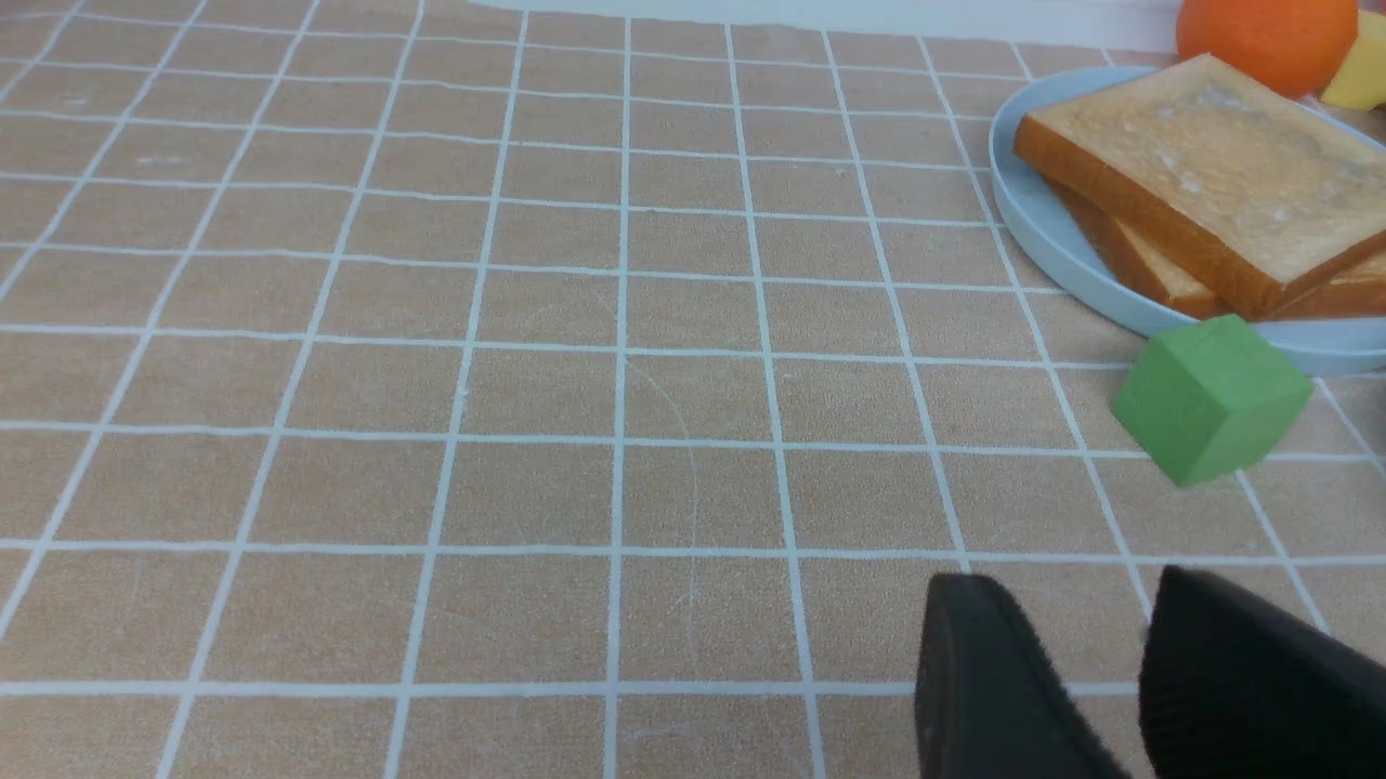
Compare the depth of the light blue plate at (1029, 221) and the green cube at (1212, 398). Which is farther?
light blue plate

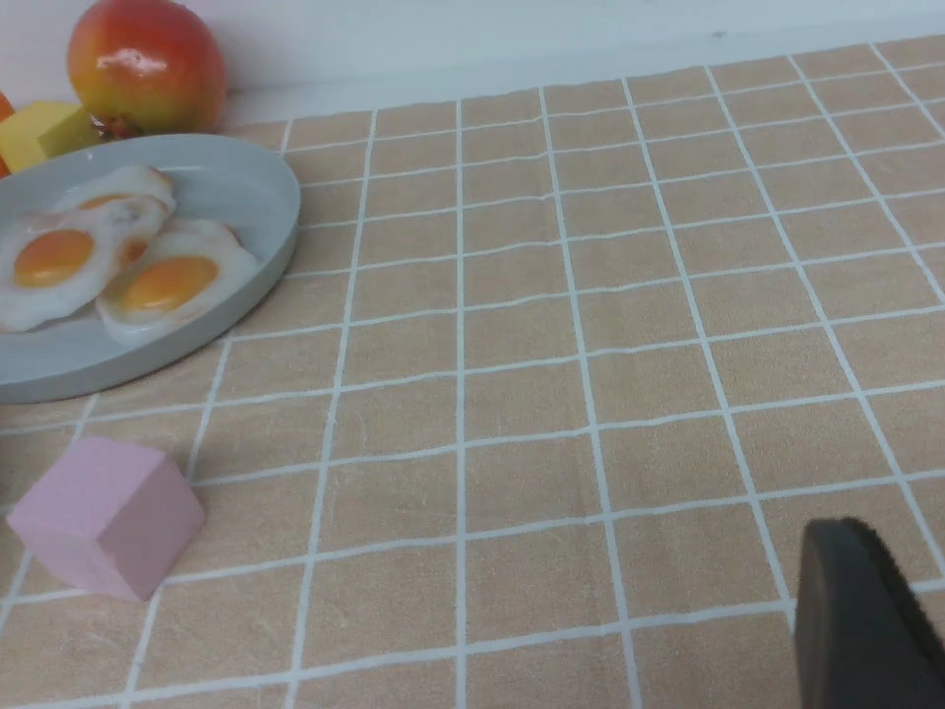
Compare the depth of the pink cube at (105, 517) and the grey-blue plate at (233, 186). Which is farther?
grey-blue plate

